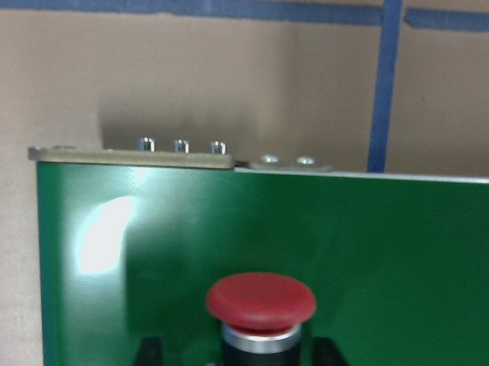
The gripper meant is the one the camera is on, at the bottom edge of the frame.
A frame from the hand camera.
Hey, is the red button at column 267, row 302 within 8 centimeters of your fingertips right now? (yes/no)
Yes
